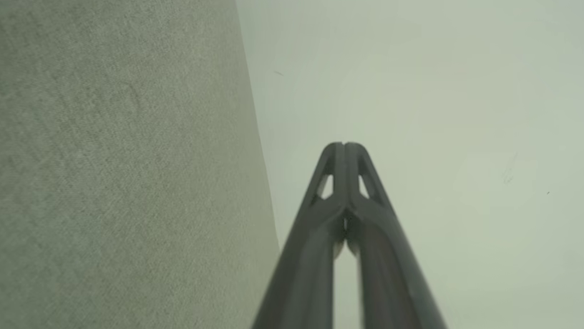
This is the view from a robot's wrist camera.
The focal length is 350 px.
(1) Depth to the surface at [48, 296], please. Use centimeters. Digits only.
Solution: 16.8
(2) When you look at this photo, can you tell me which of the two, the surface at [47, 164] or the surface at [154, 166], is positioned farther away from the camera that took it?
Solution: surface at [154, 166]
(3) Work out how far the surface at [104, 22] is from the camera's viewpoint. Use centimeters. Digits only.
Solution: 18.3
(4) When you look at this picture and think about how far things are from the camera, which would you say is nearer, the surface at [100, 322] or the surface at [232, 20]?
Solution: surface at [100, 322]
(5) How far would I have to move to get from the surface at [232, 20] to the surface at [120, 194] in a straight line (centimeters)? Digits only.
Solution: 24.3
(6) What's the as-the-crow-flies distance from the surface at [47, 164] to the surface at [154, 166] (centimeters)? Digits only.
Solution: 7.6
